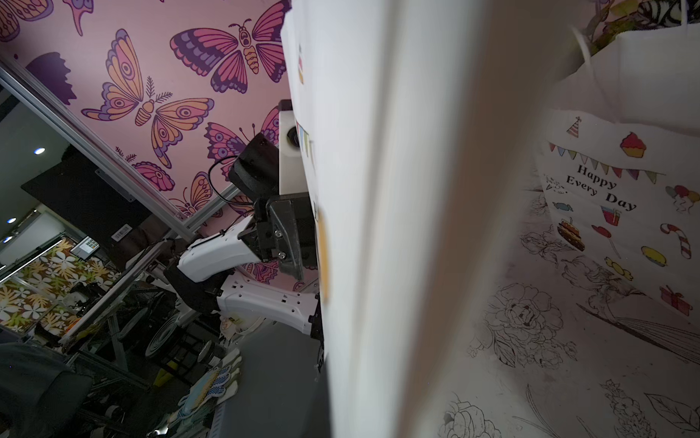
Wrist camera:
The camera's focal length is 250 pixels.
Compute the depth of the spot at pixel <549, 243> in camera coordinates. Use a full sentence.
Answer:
The spot at pixel <549, 243> has a depth from the camera of 19.6 in.
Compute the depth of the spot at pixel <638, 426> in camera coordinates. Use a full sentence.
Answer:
The spot at pixel <638, 426> has a depth from the camera of 11.8 in.
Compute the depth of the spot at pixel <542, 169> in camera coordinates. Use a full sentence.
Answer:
The spot at pixel <542, 169> has a depth from the camera of 16.2 in.
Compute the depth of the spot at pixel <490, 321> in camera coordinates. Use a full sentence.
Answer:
The spot at pixel <490, 321> has a depth from the camera of 18.3 in.
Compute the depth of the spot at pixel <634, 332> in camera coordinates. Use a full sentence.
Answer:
The spot at pixel <634, 332> has a depth from the camera of 13.9 in.
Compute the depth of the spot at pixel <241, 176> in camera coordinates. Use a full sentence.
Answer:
The spot at pixel <241, 176> has a depth from the camera of 12.2 in.
